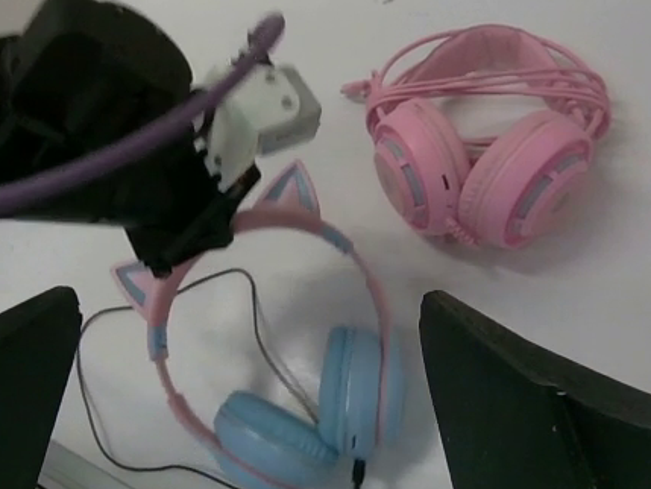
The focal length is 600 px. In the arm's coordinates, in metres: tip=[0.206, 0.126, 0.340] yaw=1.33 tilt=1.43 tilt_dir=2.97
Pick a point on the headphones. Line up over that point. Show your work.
Headphones: pixel (496, 190)
Going straight down, the gripper lands at: (473, 481)
Gap right in the picture: about 0.058 m
Gap up in the picture: about 0.163 m
Picture right, in the arm's axes = (cos(yaw), sin(yaw)) = (cos(1.33), sin(1.33)) = (0.238, 0.971)
Picture up, in the arm's axes = (-sin(yaw), cos(yaw)) = (-0.971, 0.238)
Move = gap right * picture right + gap up * picture up = 0.058 * (0.238, 0.971) + 0.163 * (-0.971, 0.238) = (-0.144, 0.095) m
New position = tip + move = (0.206, 0.126) + (-0.144, 0.095) = (0.062, 0.221) m
Length of the move = sqrt((-0.144)^2 + 0.095^2) = 0.173 m
Lined up before the move (within 0.02 m)? 0.173 >= 0.02, so no
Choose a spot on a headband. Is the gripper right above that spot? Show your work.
Headband: pixel (289, 205)
Going straight down, the gripper lands at: (473, 481)
Gap right in the picture: about -0.088 m
Gap up in the picture: about 0.186 m
Picture right, in the arm's axes = (cos(yaw), sin(yaw)) = (cos(1.33), sin(1.33)) = (0.238, 0.971)
Picture up, in the arm's axes = (-sin(yaw), cos(yaw)) = (-0.971, 0.238)
Move = gap right * picture right + gap up * picture up = -0.088 * (0.238, 0.971) + 0.186 * (-0.971, 0.238) = (-0.202, -0.041) m
New position = tip + move = (0.206, 0.126) + (-0.202, -0.041) = (0.004, 0.085) m
Length of the move = sqrt((-0.202)^2 + (-0.041)^2) = 0.206 m
Lined up (within 0.02 m)? 0.206 >= 0.02, so no
